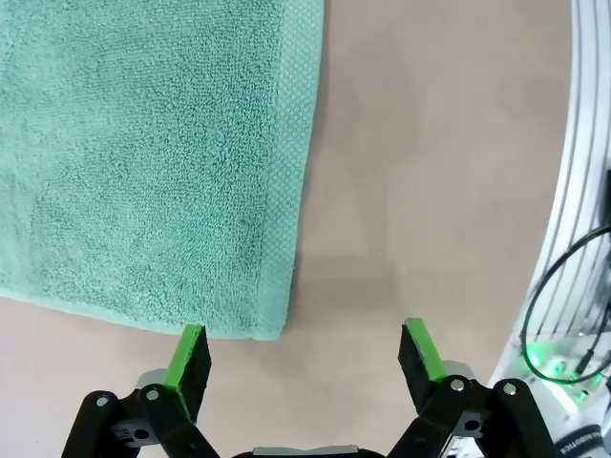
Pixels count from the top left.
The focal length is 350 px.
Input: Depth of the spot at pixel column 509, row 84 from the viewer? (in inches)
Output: 5.2
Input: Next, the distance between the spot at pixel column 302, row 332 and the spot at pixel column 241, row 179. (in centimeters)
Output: 8.5
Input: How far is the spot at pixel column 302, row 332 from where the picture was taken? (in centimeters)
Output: 17.7
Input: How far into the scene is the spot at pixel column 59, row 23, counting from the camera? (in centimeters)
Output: 11.7
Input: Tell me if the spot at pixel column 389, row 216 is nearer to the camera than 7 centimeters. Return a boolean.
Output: false
